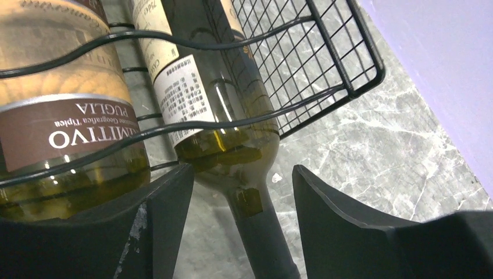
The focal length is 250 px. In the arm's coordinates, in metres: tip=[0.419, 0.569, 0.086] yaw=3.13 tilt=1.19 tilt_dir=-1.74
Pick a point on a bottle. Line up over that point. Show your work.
Bottle: at (67, 114)
Where the gripper would land: (239, 170)
Gap right in the picture ≈ -0.089 m
Gap up in the picture ≈ 0.020 m
Picture right, in the arm's axes = (cos(yaw), sin(yaw)) = (cos(3.13), sin(3.13)) = (-1.000, 0.012)
Picture up, in the arm's axes = (-sin(yaw), cos(yaw)) = (-0.012, -1.000)
Move = gap right × picture right + gap up × picture up = -0.089 × (-1.000, 0.012) + 0.020 × (-0.012, -1.000) = (0.089, -0.021) m
New position = tip + move = (0.419, 0.569) + (0.089, -0.021) = (0.508, 0.548) m
Length of the move = √(0.089² + (-0.021)²) = 0.091 m
Already lined up (within 0.02 m)? 0.091 ≥ 0.02, so no
